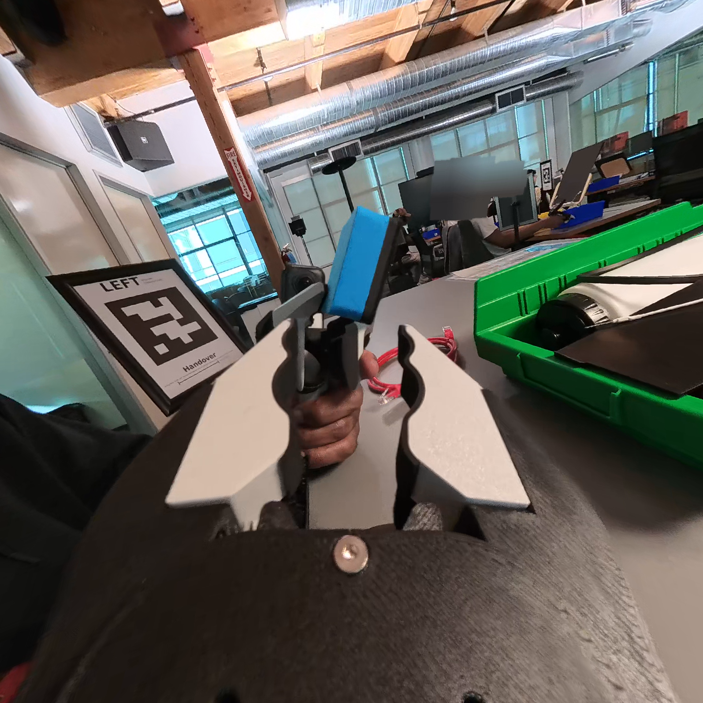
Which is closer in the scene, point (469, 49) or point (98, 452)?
point (98, 452)

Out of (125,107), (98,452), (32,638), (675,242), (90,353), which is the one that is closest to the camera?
(32,638)

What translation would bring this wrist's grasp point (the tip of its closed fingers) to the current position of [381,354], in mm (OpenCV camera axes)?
(50, 20, 317)

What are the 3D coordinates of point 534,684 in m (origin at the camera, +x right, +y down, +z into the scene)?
(0.024, 0.044, 0.039)

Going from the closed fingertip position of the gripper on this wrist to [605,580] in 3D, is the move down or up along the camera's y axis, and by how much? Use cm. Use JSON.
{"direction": "down", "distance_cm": 5.5}

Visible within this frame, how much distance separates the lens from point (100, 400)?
2168 mm

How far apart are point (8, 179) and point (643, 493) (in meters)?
3.182

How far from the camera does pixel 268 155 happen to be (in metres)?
4.678

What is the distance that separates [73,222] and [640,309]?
338.7 cm

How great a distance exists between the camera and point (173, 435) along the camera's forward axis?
0.076 meters

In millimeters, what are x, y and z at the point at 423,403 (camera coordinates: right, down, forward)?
(21, 15, 88)

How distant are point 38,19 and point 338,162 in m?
2.322

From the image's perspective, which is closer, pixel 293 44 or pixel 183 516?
pixel 183 516

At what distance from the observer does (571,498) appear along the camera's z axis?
0.212 feet

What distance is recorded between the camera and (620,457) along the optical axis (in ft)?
0.600

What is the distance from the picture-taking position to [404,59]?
410.9cm

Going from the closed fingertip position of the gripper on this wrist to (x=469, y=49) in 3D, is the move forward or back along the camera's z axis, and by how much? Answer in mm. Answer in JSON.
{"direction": "forward", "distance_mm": 3856}

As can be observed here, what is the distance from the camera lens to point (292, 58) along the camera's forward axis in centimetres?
374.9

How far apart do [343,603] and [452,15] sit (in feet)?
16.604

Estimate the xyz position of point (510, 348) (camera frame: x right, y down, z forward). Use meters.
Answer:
(0.134, -0.003, 0.249)

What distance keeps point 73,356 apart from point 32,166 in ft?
4.728

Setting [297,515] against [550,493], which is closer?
[550,493]

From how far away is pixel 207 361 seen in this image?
0.633m

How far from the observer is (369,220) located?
14.6 cm

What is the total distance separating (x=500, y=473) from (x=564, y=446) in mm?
179

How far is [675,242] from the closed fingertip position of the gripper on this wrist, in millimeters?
333

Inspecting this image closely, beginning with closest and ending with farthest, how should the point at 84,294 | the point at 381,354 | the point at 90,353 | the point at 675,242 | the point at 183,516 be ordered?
1. the point at 183,516
2. the point at 675,242
3. the point at 381,354
4. the point at 84,294
5. the point at 90,353
